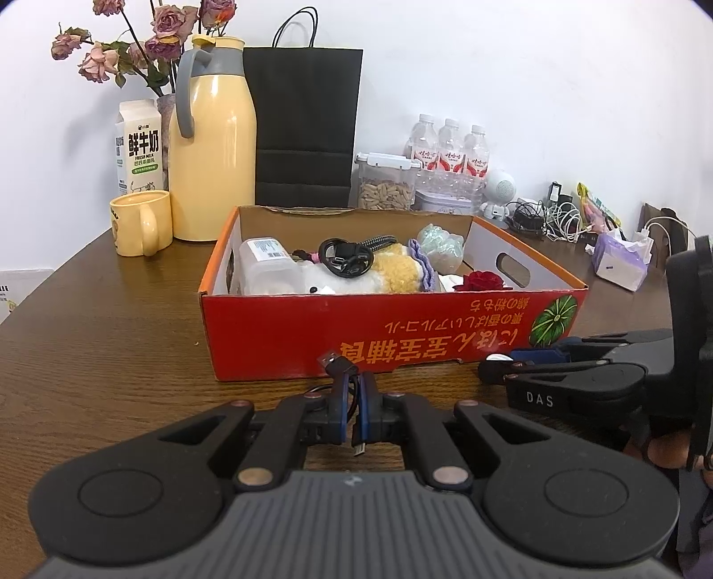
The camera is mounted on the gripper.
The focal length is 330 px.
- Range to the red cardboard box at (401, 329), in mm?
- Roughly 225 mm.
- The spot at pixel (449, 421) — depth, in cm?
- 8.6 cm.
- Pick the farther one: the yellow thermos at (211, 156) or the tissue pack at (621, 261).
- The tissue pack is more distant.
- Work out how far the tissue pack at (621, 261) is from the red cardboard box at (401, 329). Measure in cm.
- Straight line: 53.8 cm.
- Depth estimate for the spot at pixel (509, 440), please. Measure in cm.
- That's 7.7 cm.
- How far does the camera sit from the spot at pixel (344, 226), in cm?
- 41.6 cm from the camera.
